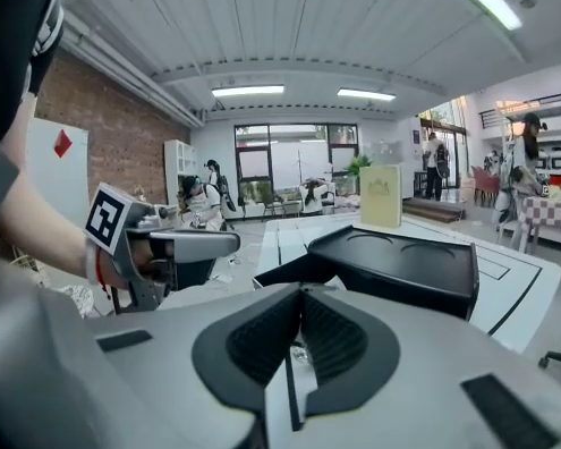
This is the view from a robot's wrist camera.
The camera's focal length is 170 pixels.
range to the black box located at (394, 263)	0.209 metres
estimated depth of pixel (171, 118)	3.044 metres
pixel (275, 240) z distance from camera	0.571 metres
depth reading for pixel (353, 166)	0.714 metres
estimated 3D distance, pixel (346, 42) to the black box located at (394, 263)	2.941 metres
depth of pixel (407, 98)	2.650 metres
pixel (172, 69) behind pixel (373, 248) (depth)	1.615 metres
